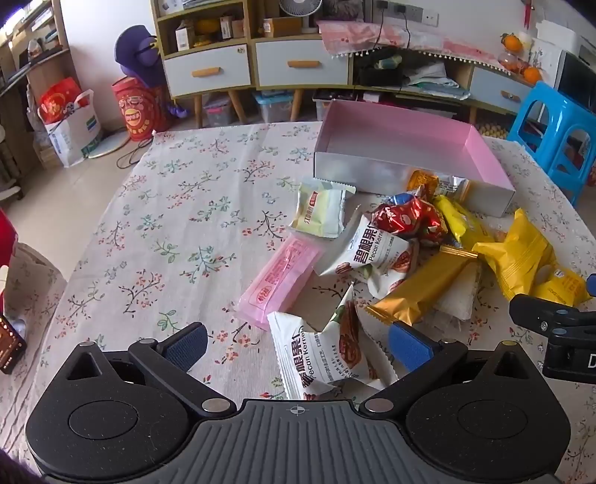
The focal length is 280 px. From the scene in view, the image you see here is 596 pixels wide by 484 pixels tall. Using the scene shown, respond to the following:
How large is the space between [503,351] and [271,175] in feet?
1.09

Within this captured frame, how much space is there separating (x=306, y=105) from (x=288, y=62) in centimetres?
25.6

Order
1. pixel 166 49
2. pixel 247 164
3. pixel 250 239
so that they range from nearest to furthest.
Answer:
1. pixel 250 239
2. pixel 247 164
3. pixel 166 49

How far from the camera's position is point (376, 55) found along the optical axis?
33.41 inches

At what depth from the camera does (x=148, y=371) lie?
7.2 centimetres

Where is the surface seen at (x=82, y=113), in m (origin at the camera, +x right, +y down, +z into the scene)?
(-1.180, -0.783, 1.016)

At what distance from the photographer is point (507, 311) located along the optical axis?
8.23 inches

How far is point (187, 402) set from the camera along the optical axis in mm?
60

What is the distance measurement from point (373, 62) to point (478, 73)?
49.1 centimetres

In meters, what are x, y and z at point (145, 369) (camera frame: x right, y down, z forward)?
(-0.049, 0.036, 0.073)

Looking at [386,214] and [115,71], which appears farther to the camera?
[115,71]

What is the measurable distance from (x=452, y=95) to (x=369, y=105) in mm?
860

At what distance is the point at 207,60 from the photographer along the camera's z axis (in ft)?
2.87

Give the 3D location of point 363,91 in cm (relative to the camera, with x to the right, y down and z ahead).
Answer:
(27.8, -71.6, 102.5)

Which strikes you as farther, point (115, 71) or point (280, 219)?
point (115, 71)

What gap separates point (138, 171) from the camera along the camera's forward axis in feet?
1.29

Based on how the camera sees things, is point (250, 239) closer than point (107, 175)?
Yes

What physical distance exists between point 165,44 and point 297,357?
129.7 cm

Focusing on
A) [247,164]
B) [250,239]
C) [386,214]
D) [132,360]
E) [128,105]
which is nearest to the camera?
[132,360]

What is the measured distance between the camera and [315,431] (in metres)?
0.05

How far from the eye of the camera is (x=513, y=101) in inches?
34.23

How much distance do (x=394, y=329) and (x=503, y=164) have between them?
1.499ft

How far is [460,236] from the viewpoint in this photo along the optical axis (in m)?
0.21
